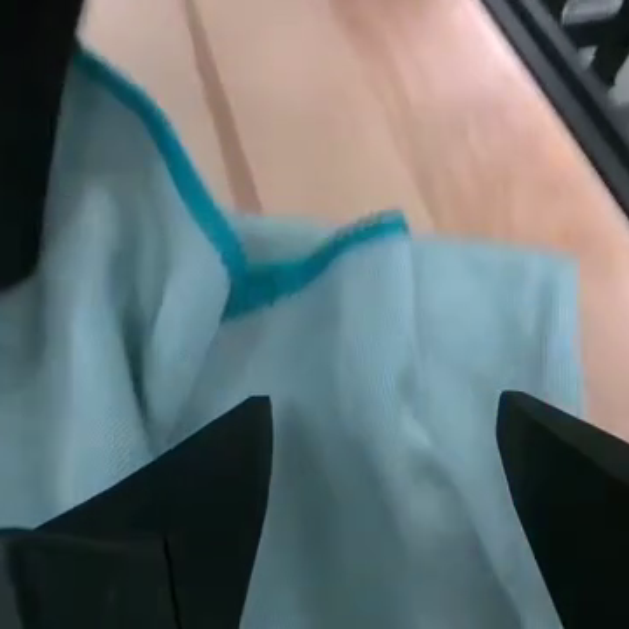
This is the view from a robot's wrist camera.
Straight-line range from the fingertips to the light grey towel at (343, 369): 0.02 m.
